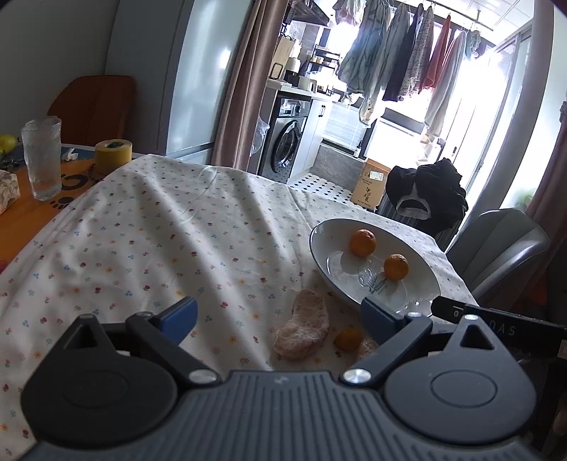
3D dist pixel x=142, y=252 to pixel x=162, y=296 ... 7.5 cm
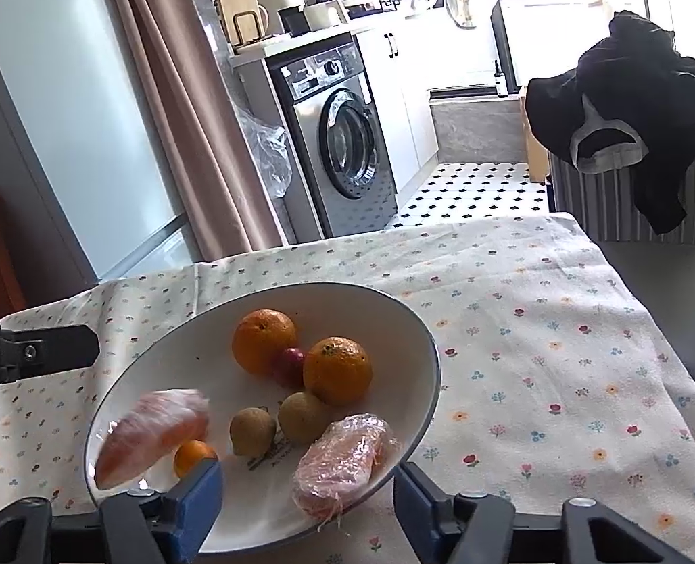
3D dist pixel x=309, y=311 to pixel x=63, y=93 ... 93.8 cm
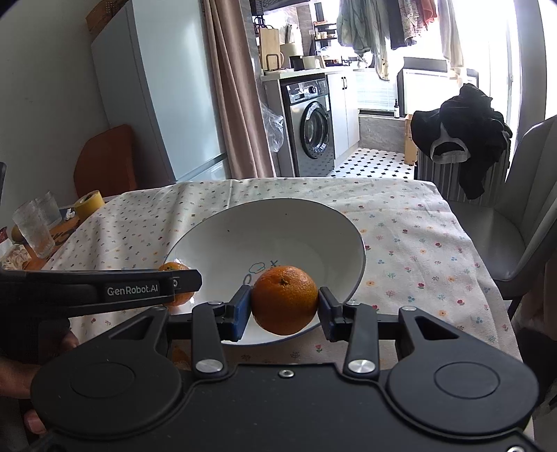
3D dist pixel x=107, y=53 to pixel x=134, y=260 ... 115.8 cm
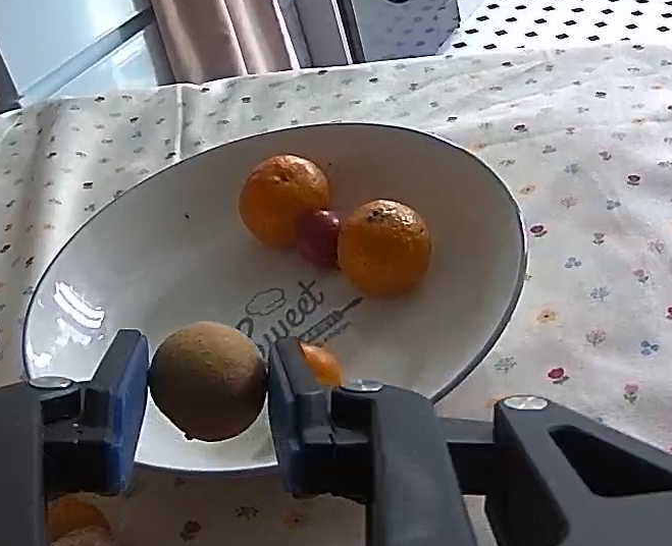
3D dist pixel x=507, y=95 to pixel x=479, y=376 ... 21.8 cm
